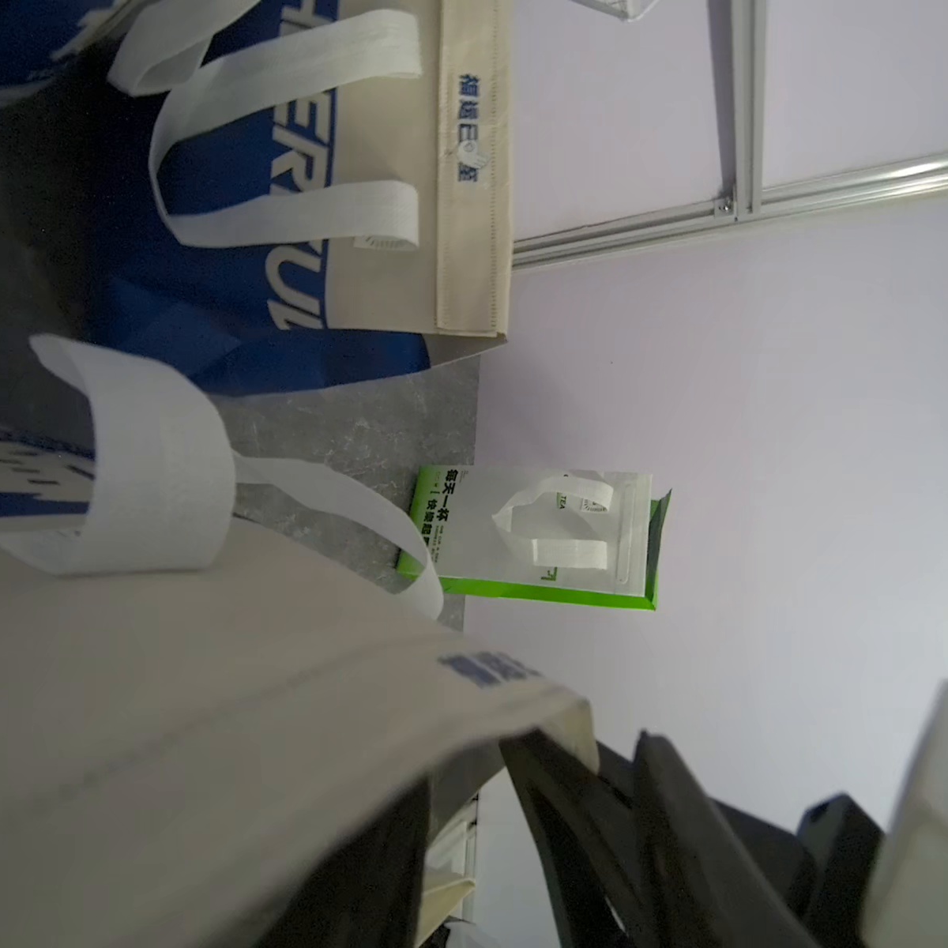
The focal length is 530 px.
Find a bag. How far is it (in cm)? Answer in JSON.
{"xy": [305, 235], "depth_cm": 24.4}
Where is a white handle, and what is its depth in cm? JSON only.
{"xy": [547, 551], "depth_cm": 50.2}
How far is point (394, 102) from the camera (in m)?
0.26
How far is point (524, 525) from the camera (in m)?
0.53
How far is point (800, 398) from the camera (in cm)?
69.7
